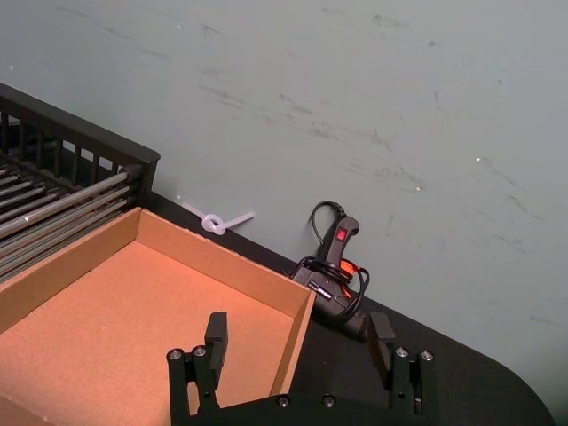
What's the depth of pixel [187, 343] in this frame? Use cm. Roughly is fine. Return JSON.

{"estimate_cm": 29}

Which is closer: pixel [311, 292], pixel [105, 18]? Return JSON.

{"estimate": "pixel [311, 292]"}

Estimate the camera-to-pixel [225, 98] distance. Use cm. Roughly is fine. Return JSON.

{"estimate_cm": 40}

